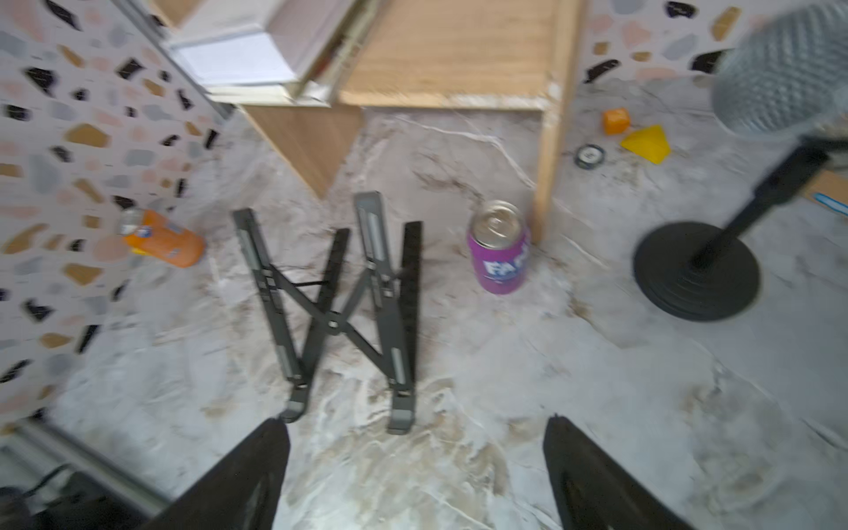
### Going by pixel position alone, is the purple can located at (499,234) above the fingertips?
yes

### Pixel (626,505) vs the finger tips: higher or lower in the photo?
lower

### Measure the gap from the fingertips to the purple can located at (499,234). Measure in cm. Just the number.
23.3

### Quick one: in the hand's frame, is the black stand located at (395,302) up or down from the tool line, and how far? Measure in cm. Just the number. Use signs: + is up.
-9.2

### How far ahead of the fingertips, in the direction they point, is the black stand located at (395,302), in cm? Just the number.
20.8

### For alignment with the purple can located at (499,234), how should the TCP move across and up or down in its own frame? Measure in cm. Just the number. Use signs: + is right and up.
(7.9, -2.2)

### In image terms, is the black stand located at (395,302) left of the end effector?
yes

